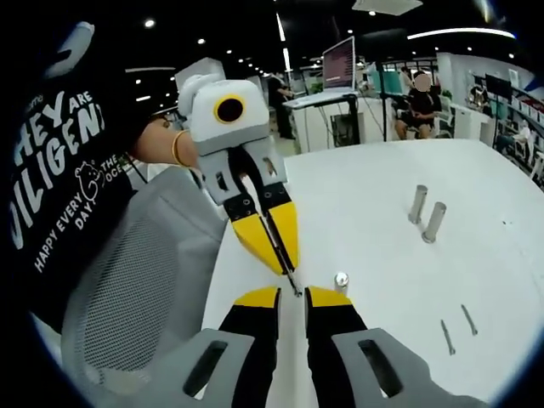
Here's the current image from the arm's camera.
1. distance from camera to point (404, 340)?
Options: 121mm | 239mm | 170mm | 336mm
121mm
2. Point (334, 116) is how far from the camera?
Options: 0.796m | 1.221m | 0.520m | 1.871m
1.871m
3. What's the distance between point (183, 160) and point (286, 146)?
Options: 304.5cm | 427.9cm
304.5cm
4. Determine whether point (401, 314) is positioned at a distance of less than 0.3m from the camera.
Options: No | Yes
Yes
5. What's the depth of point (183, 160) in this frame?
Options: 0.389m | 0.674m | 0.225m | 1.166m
0.225m
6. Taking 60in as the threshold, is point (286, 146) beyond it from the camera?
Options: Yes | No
Yes
